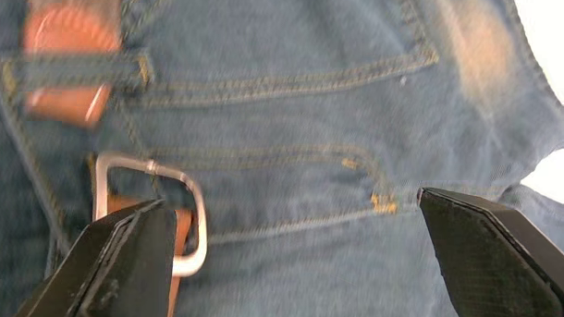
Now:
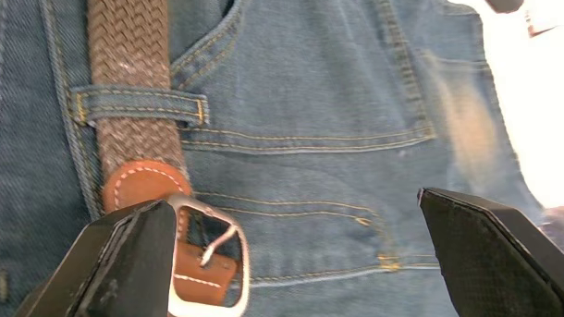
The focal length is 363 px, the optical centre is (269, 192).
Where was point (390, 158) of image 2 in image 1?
[386, 88]
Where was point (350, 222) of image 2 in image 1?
[335, 165]
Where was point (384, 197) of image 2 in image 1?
[376, 134]
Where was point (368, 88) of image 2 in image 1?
[352, 14]
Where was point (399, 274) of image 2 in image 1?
[397, 215]
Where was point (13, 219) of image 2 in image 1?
out of view
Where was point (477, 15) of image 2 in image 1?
out of view
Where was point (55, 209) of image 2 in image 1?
out of view
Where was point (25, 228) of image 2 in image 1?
out of view
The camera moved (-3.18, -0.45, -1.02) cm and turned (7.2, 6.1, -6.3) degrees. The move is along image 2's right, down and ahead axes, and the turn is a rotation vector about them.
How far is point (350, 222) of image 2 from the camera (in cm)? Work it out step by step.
In image 1: (335, 165)
Lens distortion: small
With the camera's turn undone = (335, 165) rotated by (-7.2, -6.1, 6.3) degrees = (296, 216)
Disparity in x = 296 - 350 = -54 px
Pixels from centre = 296 - 269 = 27 px
Depth = (focal length · move right - pixels from centre · move ahead) / disparity = (363 · (-3.18) - 27 · (-1.02)) / (-54) = (-1154.34 - (-27.54)) / (-54) = -1126.8 / (-54) = 20.9 cm
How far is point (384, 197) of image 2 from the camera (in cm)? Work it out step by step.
In image 1: (376, 134)
Lens distortion: small
With the camera's turn undone = (376, 134) rotated by (-7.2, -6.1, 6.3) degrees = (337, 190)
Disparity in x = 337 - 384 = -47 px
Pixels from centre = 337 - 269 = 68 px
Depth = (focal length · move right - pixels from centre · move ahead) / disparity = (363 · (-3.18) - 68 · (-1.02)) / (-47) = (-1154.34 - (-69.36)) / (-47) = -1084.98 / (-47) = 23.1 cm
